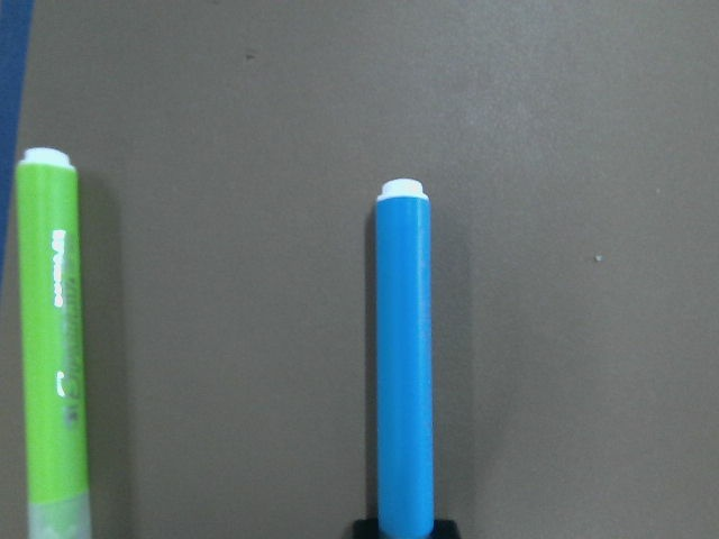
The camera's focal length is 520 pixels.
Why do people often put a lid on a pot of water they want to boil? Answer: The lid traps heat, so the water boils sooner.
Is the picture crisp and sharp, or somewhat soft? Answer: The picture is somewhat soft and slightly blurry.
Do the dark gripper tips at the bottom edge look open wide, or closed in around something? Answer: They look closed in around the lower end of the blue pen.
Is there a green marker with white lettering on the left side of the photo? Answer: Yes, there is.
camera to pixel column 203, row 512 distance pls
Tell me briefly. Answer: Approximately 15 cm.
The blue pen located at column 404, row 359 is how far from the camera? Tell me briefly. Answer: Approximately 14 cm.
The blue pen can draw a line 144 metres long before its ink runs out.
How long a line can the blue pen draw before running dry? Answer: 144 metres
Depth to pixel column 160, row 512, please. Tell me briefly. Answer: I'd say 15 cm.
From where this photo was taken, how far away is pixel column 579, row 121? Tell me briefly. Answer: It's roughly 16 cm from the lens.
